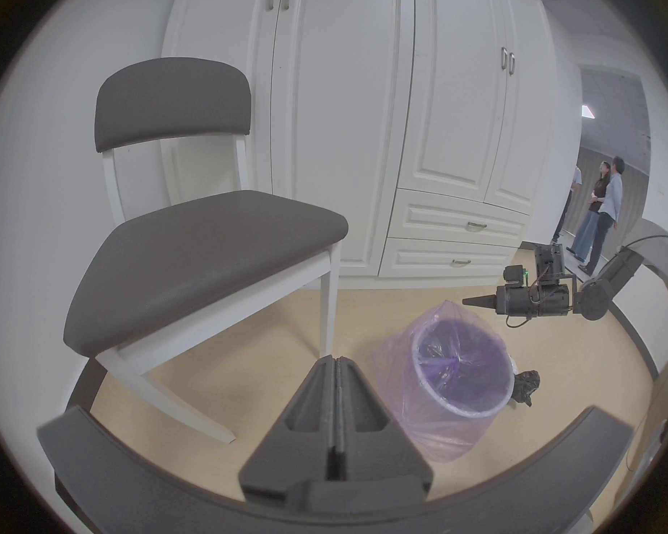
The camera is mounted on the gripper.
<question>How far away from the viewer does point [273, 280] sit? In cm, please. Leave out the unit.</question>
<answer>23.4</answer>
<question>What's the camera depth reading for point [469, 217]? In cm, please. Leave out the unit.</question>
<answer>63.9</answer>
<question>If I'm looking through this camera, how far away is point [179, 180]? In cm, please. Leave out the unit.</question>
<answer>47.9</answer>
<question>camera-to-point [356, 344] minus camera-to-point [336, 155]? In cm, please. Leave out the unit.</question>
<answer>8.1</answer>
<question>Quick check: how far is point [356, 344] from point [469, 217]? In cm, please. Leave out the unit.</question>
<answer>65.6</answer>
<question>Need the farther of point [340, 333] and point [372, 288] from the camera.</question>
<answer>point [372, 288]</answer>
